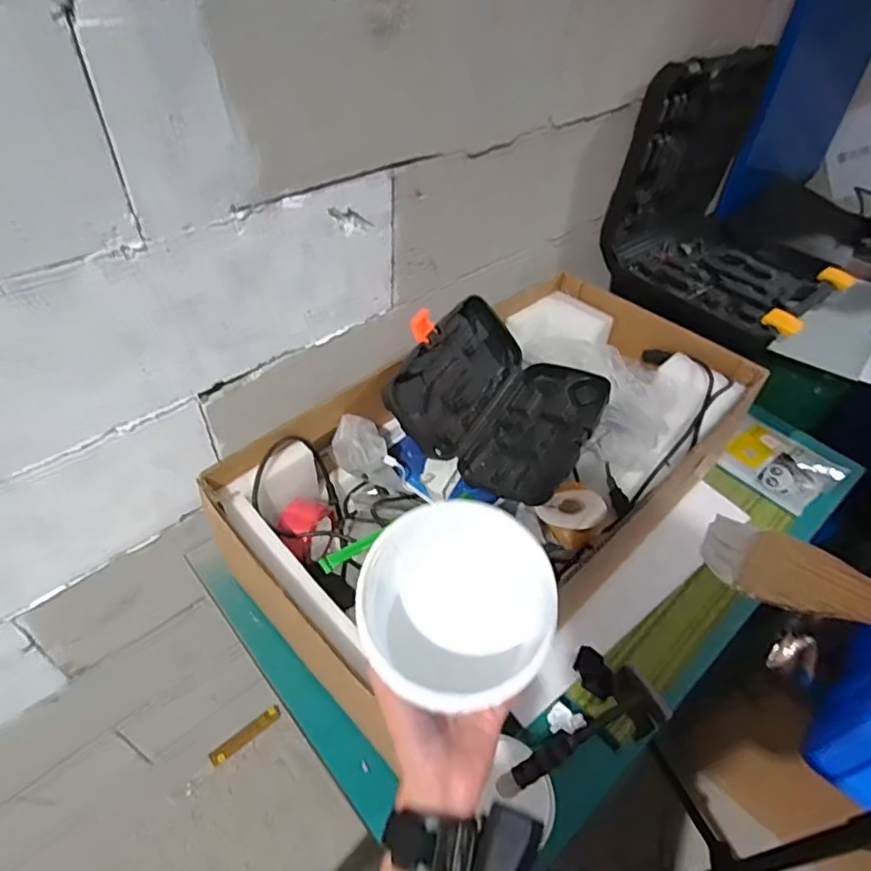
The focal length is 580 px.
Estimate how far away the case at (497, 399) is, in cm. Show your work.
Opposite edges: (412, 321), (592, 436)
True size ≈ 30.1 cm
Size in pixels = sqrt((592 - 412)^2 + (436 - 321)^2) = 214 px
Depth = focal length * true size / size in pixels = 580 * 30.1 / 214 = 81.6 cm
